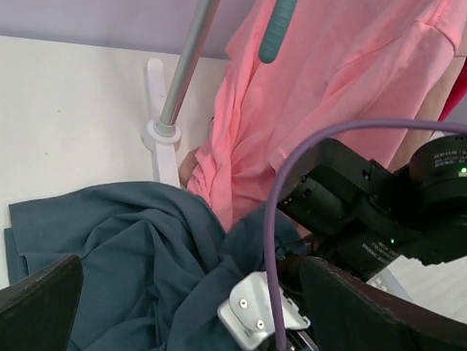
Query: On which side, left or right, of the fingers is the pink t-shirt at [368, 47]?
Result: Hmm, right.
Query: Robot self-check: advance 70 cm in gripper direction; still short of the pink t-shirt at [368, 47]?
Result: no
